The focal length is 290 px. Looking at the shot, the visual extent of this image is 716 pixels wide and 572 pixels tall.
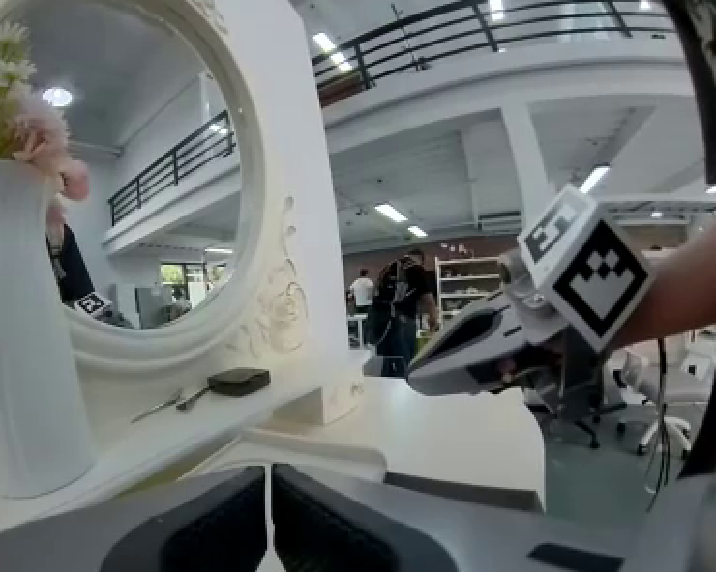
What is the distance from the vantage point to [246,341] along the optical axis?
434mm

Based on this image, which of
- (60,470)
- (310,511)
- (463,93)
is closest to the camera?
(310,511)

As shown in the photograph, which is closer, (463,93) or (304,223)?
(304,223)

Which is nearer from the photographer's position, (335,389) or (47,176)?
(47,176)

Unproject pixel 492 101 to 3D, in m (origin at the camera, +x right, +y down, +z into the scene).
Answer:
(1.151, -1.496, 2.268)

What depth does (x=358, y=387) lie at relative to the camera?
1.686ft

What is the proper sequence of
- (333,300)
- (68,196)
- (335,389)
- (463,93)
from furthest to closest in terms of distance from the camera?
(463,93), (333,300), (335,389), (68,196)

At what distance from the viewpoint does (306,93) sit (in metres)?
0.821

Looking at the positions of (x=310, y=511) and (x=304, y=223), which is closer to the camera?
(x=310, y=511)

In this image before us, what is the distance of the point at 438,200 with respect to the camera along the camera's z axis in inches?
179.39

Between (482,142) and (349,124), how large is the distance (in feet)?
4.484

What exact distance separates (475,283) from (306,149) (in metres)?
4.625

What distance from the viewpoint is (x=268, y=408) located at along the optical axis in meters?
0.298

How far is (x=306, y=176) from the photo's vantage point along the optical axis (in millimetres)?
704

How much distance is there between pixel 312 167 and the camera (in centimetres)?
75.3

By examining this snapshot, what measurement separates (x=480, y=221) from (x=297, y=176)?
4900 mm

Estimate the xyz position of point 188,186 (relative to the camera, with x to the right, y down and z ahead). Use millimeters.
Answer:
(-1980, -1302, 3124)

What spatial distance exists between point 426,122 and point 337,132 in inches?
33.13

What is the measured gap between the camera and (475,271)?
4.891 metres

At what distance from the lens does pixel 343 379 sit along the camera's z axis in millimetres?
475

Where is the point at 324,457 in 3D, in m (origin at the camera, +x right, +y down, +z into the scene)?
(-0.022, 0.142, 0.217)

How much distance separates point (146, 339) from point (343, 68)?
3575 mm

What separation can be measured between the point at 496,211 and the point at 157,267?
17.171 feet
